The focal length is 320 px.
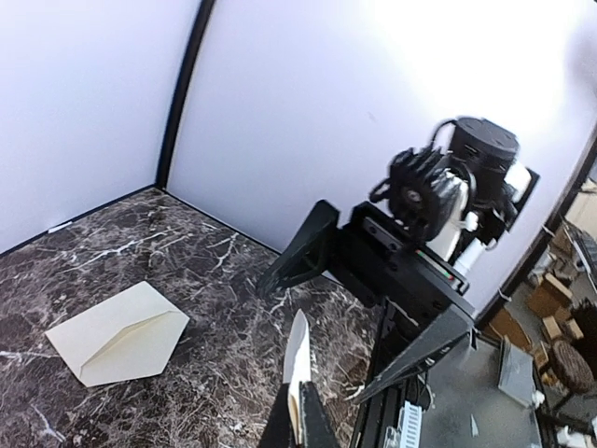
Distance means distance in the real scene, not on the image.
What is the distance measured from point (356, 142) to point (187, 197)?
53.2 centimetres

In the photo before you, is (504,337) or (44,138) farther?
(504,337)

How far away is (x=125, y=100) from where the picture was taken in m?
0.648

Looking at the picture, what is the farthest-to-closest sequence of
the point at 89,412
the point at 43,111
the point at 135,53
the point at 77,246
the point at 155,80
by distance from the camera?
the point at 155,80
the point at 135,53
the point at 77,246
the point at 43,111
the point at 89,412

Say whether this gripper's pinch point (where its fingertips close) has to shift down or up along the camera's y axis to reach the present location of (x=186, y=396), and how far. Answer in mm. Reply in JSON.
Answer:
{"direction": "down", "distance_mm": 194}

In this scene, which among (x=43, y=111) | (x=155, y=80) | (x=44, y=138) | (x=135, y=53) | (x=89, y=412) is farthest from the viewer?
(x=155, y=80)

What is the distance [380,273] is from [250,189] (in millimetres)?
660

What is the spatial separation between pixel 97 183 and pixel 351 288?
2.287 ft

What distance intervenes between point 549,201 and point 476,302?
0.326 meters

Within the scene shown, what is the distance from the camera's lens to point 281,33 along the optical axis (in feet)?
2.209

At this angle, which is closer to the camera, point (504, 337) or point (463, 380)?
point (463, 380)

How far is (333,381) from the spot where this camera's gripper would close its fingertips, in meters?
0.487

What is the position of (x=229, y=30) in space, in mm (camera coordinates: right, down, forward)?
(-157, -502, 711)

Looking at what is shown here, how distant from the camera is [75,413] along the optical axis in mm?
307

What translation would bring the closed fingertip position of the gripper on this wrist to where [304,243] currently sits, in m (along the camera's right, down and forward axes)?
(0.007, -0.042, 0.122)

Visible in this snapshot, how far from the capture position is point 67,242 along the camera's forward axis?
0.557m

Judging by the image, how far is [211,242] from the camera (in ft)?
2.452

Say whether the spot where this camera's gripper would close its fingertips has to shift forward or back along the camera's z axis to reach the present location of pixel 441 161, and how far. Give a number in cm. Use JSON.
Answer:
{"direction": "forward", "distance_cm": 5.8}

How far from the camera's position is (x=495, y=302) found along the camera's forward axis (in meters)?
0.700

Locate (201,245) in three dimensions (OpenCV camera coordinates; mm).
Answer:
(-205, 48, 722)

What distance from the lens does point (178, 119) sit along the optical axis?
845 mm

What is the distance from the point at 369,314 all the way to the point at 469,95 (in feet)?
1.788

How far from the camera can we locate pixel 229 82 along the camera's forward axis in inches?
30.17

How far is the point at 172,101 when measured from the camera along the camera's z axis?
0.811 meters

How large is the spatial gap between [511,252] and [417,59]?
508 mm

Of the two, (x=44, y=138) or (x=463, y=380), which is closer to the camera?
(x=44, y=138)

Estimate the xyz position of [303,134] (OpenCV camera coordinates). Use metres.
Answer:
(0.031, -0.217, 0.749)
